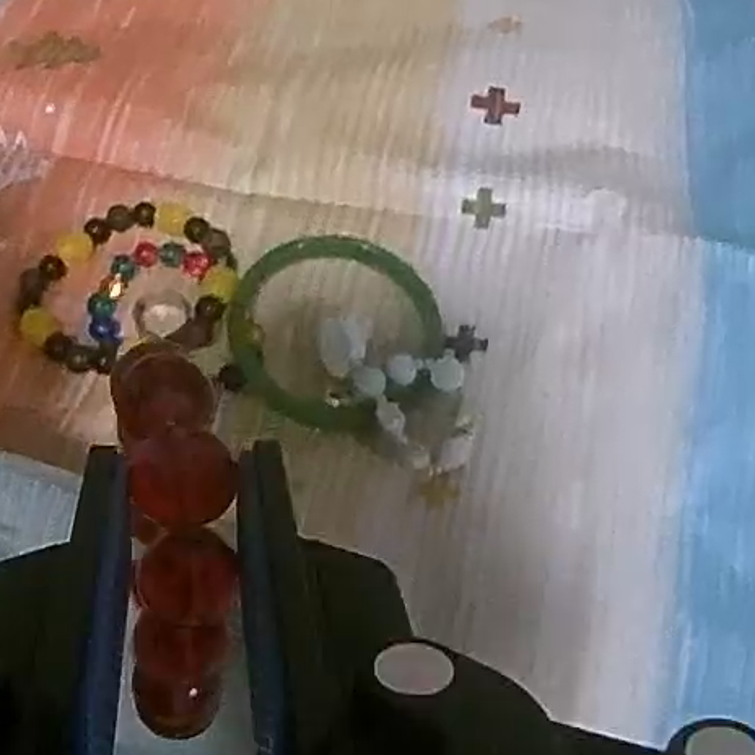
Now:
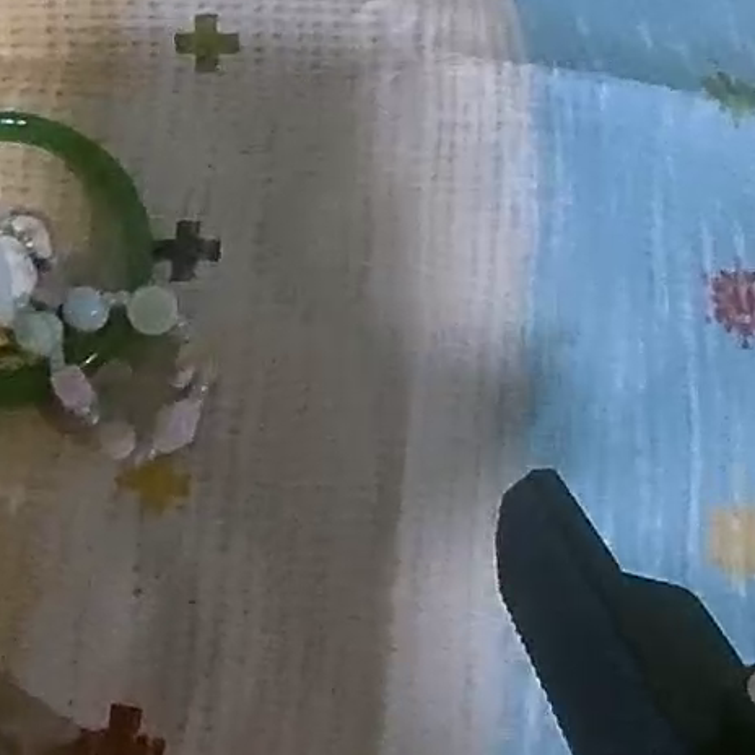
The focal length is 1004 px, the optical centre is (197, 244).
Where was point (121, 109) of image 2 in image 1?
[421, 247]
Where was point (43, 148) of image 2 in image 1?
[367, 266]
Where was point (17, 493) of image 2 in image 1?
[338, 490]
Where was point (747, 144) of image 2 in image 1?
out of view
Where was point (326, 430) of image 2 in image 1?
[554, 467]
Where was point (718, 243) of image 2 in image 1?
out of view
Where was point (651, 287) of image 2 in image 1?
out of view
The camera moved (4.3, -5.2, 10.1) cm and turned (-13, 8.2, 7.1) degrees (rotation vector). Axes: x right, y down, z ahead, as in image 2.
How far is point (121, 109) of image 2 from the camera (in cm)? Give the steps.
Same point in image 1: (421, 247)
Lens distortion: small
Without the rotation = (421, 247) rotated by (13, -8.2, -7.1) degrees = (262, -1)
Disparity in x = 262 − 121 = 141 px
Pixels from centre = 262 − 197 = 65 px
Depth = (focal length × move right − pixels from centre × move ahead) ÷ disparity = (1004 × 4.3 − 65 × 10.1) ÷ 141 = (4317.2 − 656.5) ÷ 141 = 3660.7 ÷ 141 = 26.0 cm
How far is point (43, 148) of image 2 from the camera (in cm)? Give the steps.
Same point in image 1: (367, 266)
Lens distortion: small
Without the rotation = (367, 266) rotated by (13, -8.2, -7.1) degrees = (211, 24)
Disparity in x = 211 − 43 = 168 px
Pixels from centre = 211 − 197 = 14 px
Depth = (focal length × move right − pixels from centre × move ahead) ÷ disparity = (1004 × 4.3 − 14 × 10.1) ÷ 168 = (4317.2 − 141.4) ÷ 168 = 4175.8 ÷ 168 = 24.9 cm
